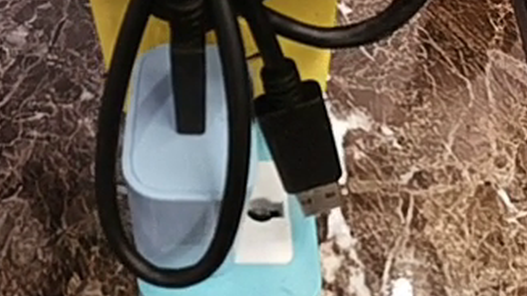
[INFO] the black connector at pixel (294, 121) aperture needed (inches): 0.5
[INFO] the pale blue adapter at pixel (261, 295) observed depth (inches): 5.2
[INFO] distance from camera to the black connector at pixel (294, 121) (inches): 4.5
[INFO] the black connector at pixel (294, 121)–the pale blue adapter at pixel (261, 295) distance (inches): 1.8
